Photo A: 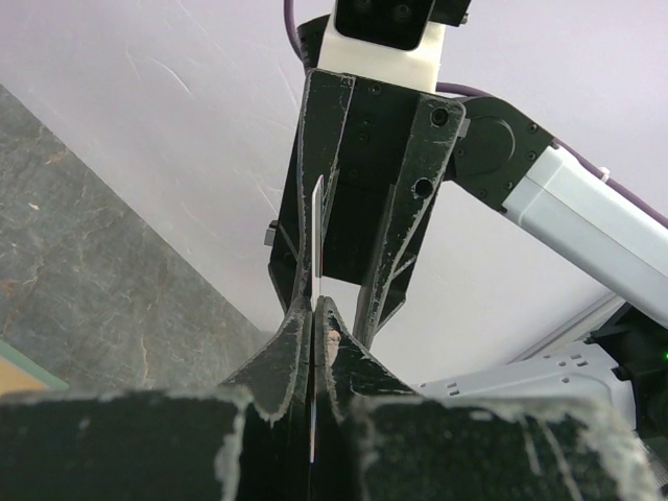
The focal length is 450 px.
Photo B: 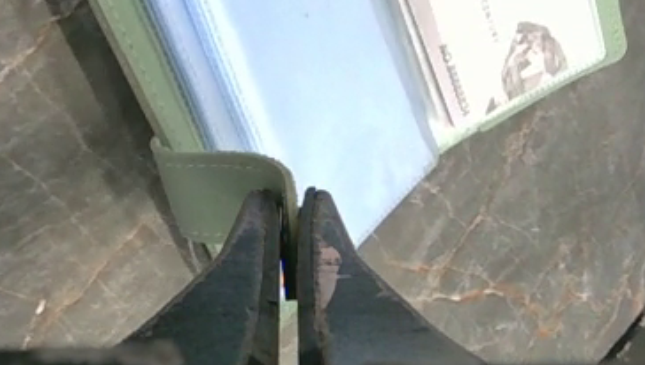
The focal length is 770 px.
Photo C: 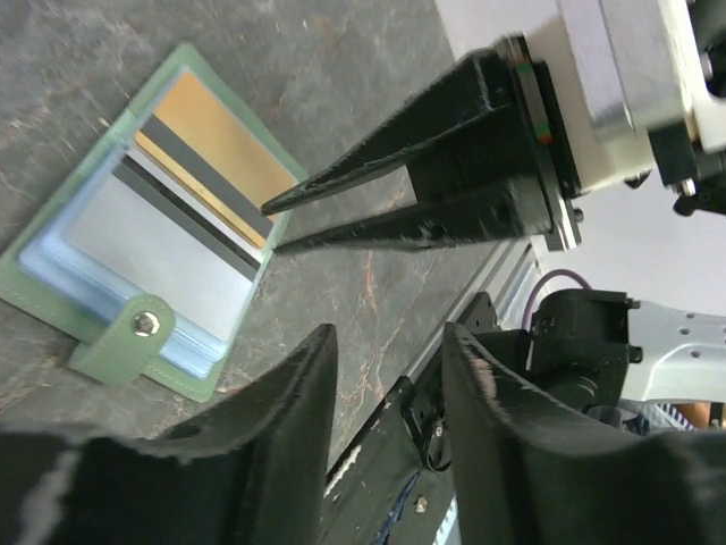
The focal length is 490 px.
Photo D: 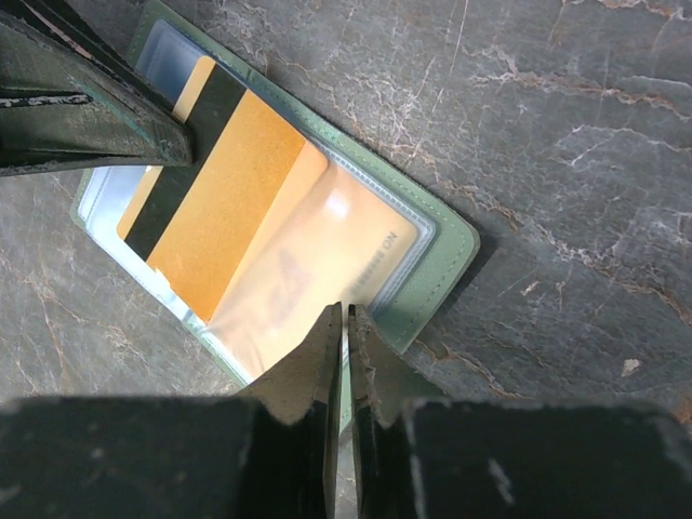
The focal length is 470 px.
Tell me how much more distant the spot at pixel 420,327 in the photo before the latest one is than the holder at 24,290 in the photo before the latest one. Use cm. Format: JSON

{"estimate_cm": 22.3}

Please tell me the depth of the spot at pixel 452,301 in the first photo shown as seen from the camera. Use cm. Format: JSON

{"estimate_cm": 68.1}

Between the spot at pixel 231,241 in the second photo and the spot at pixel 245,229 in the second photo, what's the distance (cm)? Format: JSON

{"estimate_cm": 0.5}

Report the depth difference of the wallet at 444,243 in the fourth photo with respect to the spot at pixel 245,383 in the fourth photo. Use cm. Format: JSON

{"estimate_cm": -4.2}

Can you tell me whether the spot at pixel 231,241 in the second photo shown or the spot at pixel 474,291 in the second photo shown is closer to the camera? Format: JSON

{"estimate": "spot at pixel 231,241 in the second photo shown"}

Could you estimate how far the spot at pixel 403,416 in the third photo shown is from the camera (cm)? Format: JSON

{"estimate_cm": 36.8}

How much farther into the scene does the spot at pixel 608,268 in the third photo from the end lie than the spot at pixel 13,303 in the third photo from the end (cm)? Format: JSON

{"estimate_cm": 16.8}

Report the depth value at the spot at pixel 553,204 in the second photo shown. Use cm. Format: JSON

{"estimate_cm": 29.5}

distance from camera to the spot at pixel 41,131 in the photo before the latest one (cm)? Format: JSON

{"estimate_cm": 21.0}

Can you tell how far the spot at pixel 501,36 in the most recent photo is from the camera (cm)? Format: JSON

{"estimate_cm": 12.8}

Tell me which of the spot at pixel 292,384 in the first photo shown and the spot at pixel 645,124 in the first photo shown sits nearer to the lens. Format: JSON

{"estimate": "spot at pixel 292,384 in the first photo shown"}

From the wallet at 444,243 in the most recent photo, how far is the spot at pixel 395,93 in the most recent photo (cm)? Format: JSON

{"estimate_cm": 4.9}

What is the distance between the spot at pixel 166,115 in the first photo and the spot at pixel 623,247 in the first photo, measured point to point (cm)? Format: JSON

{"estimate_cm": 55.0}

